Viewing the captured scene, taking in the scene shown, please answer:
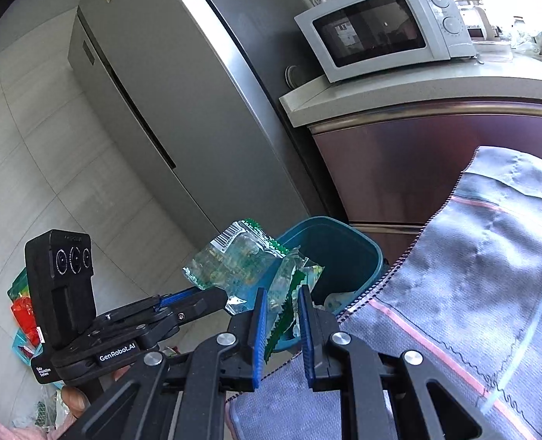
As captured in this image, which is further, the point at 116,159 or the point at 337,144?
the point at 116,159

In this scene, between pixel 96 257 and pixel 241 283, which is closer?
pixel 241 283

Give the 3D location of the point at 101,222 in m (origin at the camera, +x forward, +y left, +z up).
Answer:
(1.023, 0.897, 0.003)

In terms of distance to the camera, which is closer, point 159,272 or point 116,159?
point 116,159

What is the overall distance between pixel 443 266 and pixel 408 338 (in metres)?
0.068

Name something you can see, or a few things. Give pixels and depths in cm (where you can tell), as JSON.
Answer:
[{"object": "white microwave", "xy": [385, 27]}, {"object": "pale worktop", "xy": [395, 93], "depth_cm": 36.7}, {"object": "tall steel fridge", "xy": [171, 97], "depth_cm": 57.3}]

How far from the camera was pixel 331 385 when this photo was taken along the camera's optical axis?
0.201 ft

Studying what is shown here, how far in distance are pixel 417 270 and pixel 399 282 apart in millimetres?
19

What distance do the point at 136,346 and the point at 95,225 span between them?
1222mm

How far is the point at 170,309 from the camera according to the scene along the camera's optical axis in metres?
0.149

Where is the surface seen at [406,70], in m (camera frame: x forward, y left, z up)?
(0.430, -0.327, 0.379)

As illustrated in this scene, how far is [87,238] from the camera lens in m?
0.180

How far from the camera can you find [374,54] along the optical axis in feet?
1.564

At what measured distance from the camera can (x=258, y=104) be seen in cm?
50.0

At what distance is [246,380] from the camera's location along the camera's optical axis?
6.1 centimetres

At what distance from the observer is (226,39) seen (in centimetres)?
42.5

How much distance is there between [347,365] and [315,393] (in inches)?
4.13

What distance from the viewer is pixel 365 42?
46.7 cm
